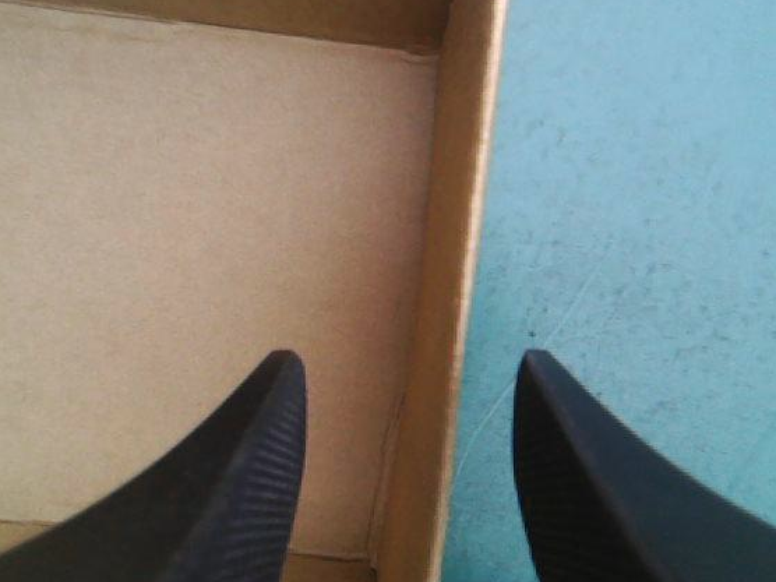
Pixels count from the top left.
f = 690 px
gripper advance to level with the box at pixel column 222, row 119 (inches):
5.2
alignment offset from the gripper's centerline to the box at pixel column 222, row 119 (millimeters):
left: 63 and up: 21
